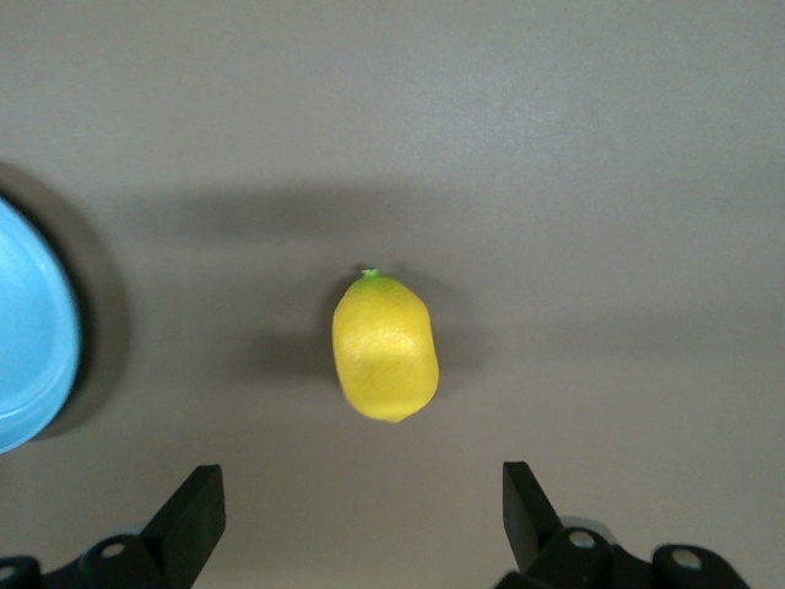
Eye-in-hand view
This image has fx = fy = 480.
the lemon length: 9 centimeters
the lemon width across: 6 centimeters
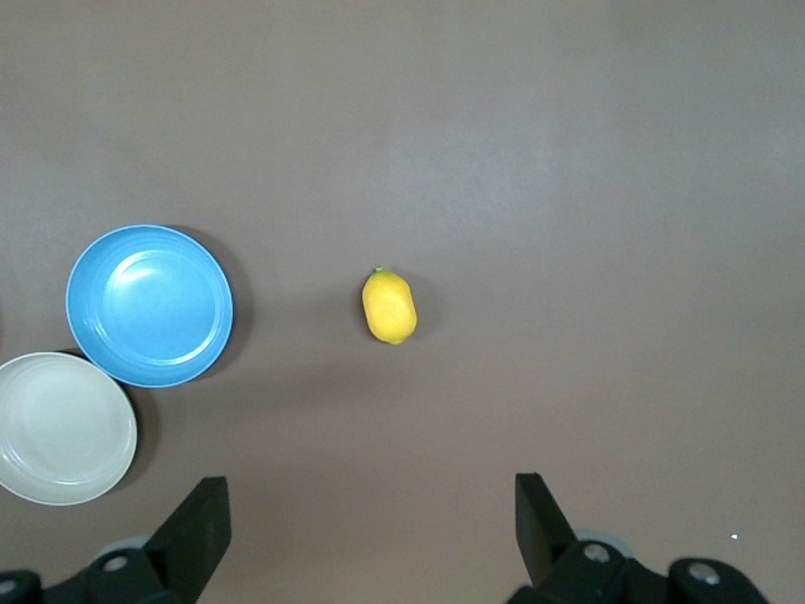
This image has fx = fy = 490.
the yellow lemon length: 9 centimeters
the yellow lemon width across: 6 centimeters
